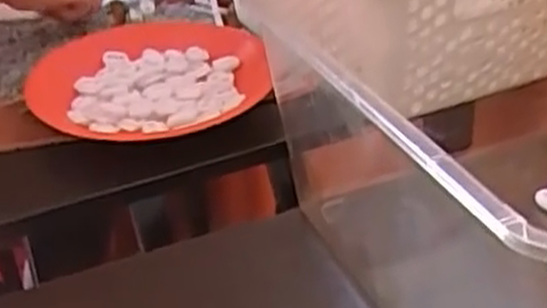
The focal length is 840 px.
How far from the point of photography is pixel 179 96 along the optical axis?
64.3 centimetres

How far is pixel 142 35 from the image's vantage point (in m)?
0.733

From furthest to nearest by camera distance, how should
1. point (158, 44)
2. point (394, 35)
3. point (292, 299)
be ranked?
point (158, 44) → point (394, 35) → point (292, 299)

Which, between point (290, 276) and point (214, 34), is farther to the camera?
point (214, 34)

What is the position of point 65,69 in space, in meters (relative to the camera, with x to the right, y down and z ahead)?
(-0.168, -0.068, 0.678)

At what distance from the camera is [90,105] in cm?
64.1

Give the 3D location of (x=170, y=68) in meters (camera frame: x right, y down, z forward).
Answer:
(-0.084, -0.069, 0.680)

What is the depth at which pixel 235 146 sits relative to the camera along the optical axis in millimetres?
595

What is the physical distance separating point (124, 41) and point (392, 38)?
25.2 centimetres

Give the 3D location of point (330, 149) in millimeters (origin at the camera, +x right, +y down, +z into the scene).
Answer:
(43, -3, 630)

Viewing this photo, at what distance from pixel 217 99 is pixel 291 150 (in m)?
0.076

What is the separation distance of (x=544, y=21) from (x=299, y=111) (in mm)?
211

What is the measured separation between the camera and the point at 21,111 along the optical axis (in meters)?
0.643

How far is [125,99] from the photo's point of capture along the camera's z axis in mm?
639

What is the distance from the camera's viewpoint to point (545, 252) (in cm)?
25.4

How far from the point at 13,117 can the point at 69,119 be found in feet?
0.144

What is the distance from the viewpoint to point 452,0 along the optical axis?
0.591m

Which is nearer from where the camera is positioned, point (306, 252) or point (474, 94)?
point (306, 252)

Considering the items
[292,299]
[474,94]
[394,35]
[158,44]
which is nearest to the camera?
[292,299]

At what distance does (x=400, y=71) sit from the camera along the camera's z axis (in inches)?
23.56

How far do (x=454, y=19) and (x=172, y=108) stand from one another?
21.6 centimetres

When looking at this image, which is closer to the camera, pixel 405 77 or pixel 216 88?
pixel 405 77

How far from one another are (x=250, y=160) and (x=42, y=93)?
7.27 inches
